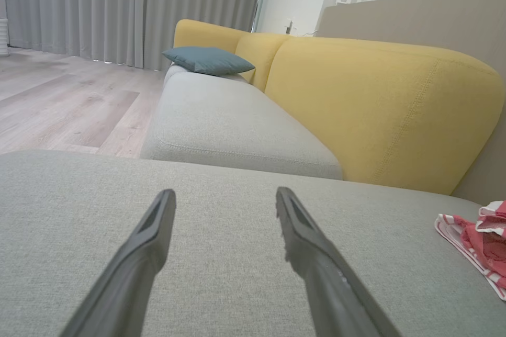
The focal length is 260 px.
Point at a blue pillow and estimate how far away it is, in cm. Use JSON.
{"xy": [209, 59], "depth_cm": 163.2}
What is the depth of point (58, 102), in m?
1.69
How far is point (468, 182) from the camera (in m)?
0.71
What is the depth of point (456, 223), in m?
0.37
